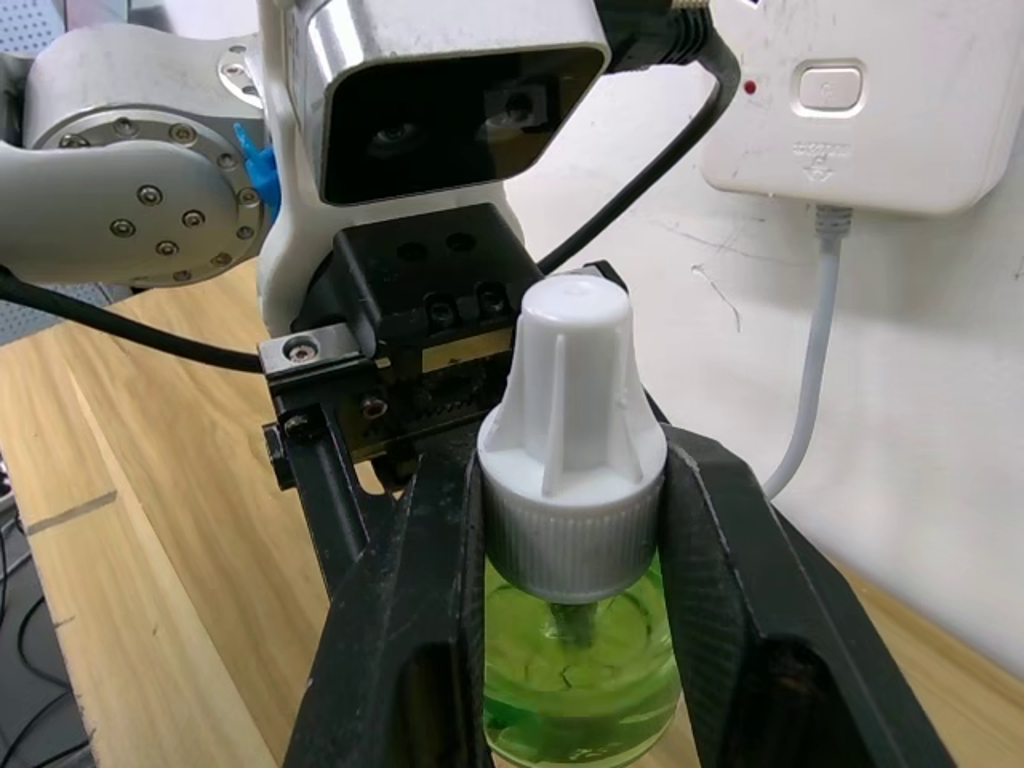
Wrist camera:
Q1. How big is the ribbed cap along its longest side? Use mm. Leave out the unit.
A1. 43

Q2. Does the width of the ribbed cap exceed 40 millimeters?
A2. No

